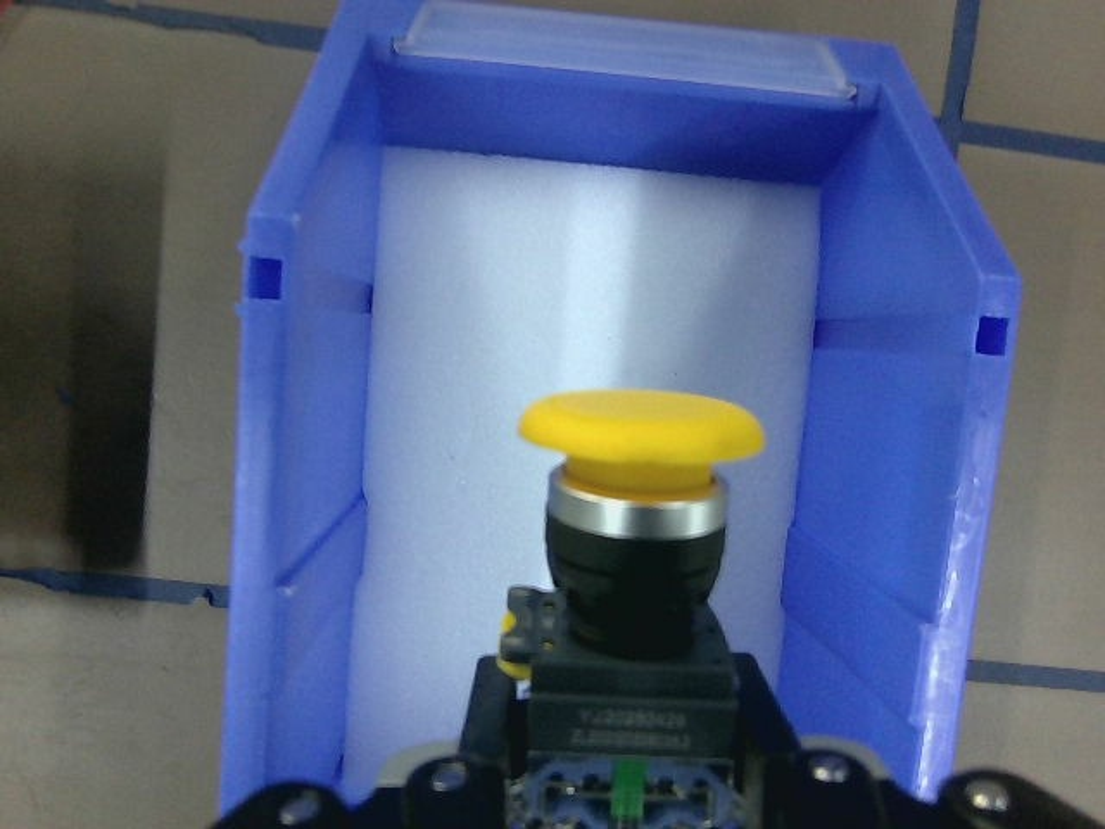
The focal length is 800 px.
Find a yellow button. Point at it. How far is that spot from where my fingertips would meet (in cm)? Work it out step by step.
Where the fingertips would meet: at (615, 703), depth ≈ 16.0 cm
Yellow button: at (631, 441), depth ≈ 13.0 cm
Forward = object depth - fingertip depth = 13.0 - 16.0 = -3.0 cm
Right of the fingertips ≈ 0.0 cm
Down from the fingertips ≈ -5.3 cm
Distance = sqrt(forward^2 + right^2 + down^2) = sqrt((-3.0)^2 + 0.0^2 + (-5.3)^2) = 6.1 cm
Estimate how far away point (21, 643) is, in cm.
34.6
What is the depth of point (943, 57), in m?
0.343
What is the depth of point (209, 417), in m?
0.341
